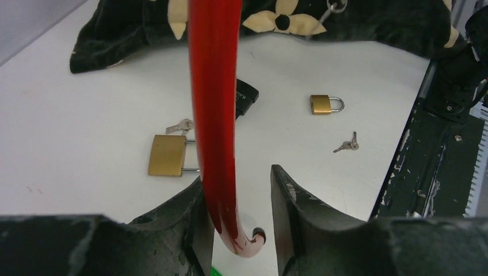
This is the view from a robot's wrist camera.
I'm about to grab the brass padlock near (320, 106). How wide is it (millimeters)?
35 millimetres or so.
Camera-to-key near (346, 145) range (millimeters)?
Maybe 413 millimetres.
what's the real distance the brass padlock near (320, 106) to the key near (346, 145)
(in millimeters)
79 millimetres
